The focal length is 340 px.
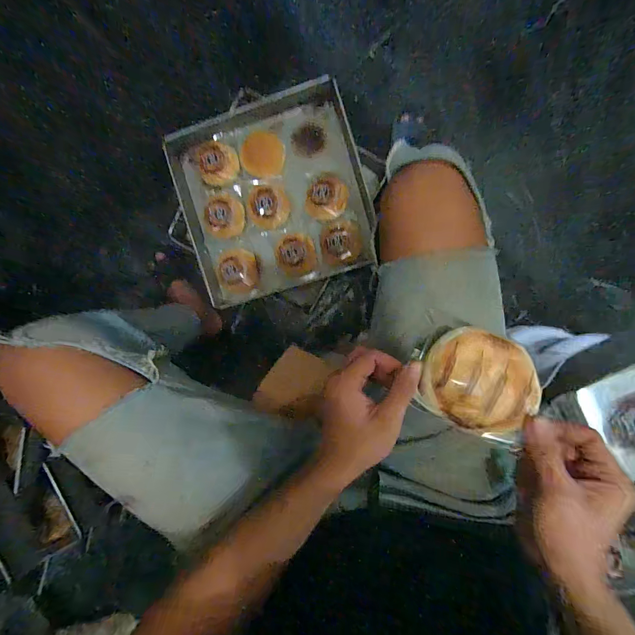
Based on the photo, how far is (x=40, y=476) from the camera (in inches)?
22.38

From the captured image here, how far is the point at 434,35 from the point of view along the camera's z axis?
2.374 ft

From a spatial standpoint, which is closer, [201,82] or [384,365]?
[384,365]

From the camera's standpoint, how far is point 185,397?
0.447 metres

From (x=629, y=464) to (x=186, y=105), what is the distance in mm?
1052

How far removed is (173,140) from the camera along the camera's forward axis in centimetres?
78.3

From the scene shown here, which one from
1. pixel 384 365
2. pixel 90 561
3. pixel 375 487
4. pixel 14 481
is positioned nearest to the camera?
pixel 384 365

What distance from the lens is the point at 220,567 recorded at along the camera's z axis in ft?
1.040

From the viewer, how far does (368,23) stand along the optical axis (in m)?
0.751

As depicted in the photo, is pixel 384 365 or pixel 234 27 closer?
pixel 384 365

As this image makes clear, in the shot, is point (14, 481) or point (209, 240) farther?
point (209, 240)

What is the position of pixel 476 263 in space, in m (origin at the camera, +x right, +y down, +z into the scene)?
(0.175, -0.059, 0.369)

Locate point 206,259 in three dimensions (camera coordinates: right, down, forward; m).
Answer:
(-0.284, -0.149, 0.861)

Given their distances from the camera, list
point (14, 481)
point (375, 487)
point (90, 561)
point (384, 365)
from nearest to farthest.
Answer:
point (384, 365) → point (375, 487) → point (14, 481) → point (90, 561)

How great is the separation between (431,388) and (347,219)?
1.793 feet

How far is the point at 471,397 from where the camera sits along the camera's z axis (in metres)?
0.310

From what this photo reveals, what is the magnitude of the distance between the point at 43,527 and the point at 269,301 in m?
0.612

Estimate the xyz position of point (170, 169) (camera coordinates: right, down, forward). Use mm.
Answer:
(-347, -349, 794)

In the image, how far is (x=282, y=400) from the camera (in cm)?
48.0

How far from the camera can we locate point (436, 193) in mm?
366

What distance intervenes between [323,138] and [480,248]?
0.605 m

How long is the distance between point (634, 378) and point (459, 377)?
35.2cm

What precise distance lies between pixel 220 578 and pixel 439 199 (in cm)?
43.6
